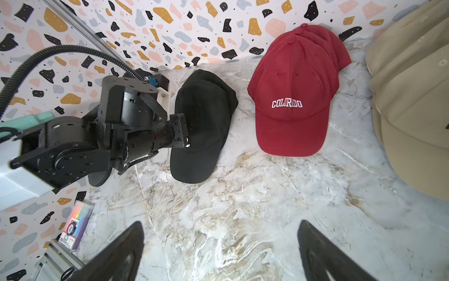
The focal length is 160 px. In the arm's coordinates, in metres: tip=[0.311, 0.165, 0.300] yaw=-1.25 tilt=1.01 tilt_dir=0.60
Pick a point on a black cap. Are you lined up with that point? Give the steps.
Black cap: at (197, 157)
Going straight down, the gripper lands at: (277, 229)
Error right in the image ≈ -0.190 m
Error up in the image ≈ 0.167 m
Image right, in the arm's axes = (cos(yaw), sin(yaw)) = (cos(-1.25), sin(-1.25)) = (0.315, -0.949)
Image up, in the arm's axes = (-sin(yaw), cos(yaw)) = (0.949, 0.315)
Move = error right · image right + error up · image up = -0.190 · (0.315, -0.949) + 0.167 · (0.949, 0.315) = (0.099, 0.233) m
New position = tip + move = (0.311, 0.165) + (0.099, 0.233) = (0.410, 0.398) m
Length of the move = √(0.099² + 0.233²) = 0.253 m
Lined up (within 0.02 m)? 0.253 ≥ 0.02, so no
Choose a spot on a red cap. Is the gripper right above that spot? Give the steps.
Red cap: at (293, 85)
Going straight down, the gripper lands at: (277, 229)
Error right in the image ≈ 0.084 m
Error up in the image ≈ 0.256 m
Image right, in the arm's axes = (cos(yaw), sin(yaw)) = (cos(-1.25), sin(-1.25)) = (0.315, -0.949)
Image up, in the arm's axes = (-sin(yaw), cos(yaw)) = (0.949, 0.315)
Move = error right · image right + error up · image up = 0.084 · (0.315, -0.949) + 0.256 · (0.949, 0.315) = (0.269, 0.001) m
New position = tip + move = (0.311, 0.165) + (0.269, 0.001) = (0.580, 0.166) m
Length of the move = √(0.269² + 0.001²) = 0.269 m
Lined up (within 0.02 m)? 0.269 ≥ 0.02, so no
